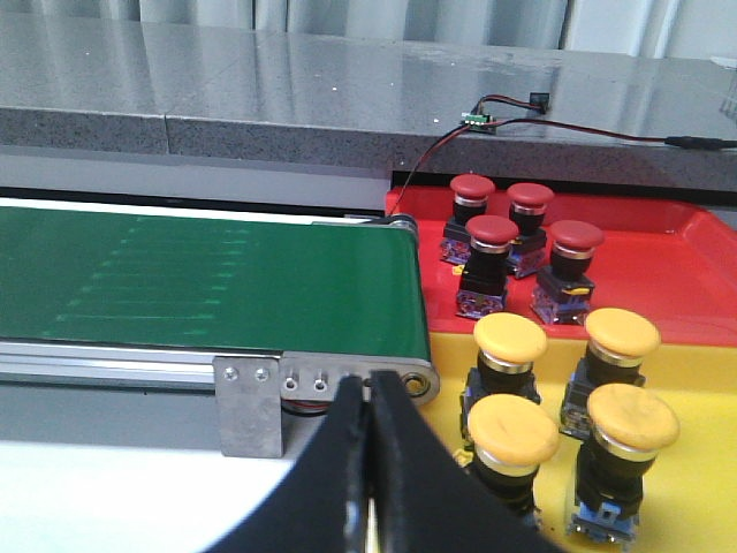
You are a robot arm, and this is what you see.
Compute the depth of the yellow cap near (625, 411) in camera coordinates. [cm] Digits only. 25.3
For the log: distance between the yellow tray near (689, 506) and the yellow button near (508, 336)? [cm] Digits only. 13.2
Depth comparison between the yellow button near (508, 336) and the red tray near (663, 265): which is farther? red tray
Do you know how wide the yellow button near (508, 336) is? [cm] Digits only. 3.7
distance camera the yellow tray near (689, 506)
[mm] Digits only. 301
